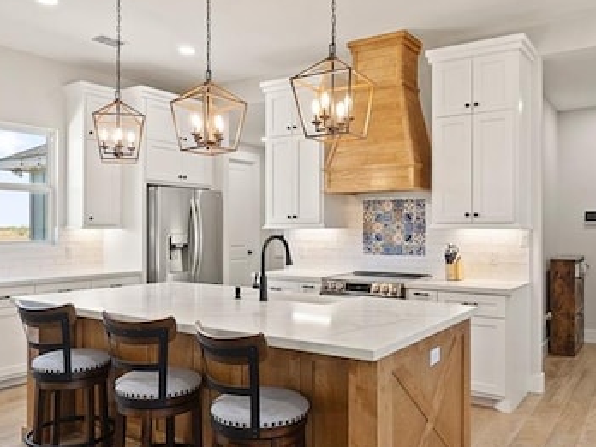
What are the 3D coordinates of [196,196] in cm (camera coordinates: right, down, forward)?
(-112, -29, 620)

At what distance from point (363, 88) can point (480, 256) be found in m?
1.77

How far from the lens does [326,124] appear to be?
9.02 feet

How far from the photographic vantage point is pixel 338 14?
15.1ft

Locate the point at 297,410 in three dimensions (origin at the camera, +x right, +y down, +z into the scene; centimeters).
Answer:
(-1, 75, 227)

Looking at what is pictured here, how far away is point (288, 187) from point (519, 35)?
7.61 feet

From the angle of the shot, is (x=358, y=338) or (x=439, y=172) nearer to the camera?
(x=358, y=338)

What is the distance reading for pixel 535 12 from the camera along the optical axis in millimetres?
4668

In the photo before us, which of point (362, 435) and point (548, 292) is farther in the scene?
point (548, 292)

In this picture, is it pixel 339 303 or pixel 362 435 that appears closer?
pixel 362 435

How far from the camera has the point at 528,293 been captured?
4.80 meters

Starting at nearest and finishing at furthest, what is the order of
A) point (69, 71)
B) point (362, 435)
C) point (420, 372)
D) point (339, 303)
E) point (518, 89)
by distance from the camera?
point (362, 435), point (420, 372), point (339, 303), point (518, 89), point (69, 71)

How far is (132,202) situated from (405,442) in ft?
13.7

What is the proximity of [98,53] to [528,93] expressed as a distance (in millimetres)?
3841

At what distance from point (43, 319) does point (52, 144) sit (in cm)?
316

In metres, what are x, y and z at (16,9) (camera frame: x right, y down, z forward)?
(-2.16, -1.63, 4.36)

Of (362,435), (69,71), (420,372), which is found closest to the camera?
(362,435)

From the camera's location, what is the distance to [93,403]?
304cm

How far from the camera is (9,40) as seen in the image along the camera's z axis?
5.01 m

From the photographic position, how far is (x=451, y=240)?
5.29 m

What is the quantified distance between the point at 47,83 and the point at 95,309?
11.3ft

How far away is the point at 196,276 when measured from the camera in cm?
604

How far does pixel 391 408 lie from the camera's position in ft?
7.31
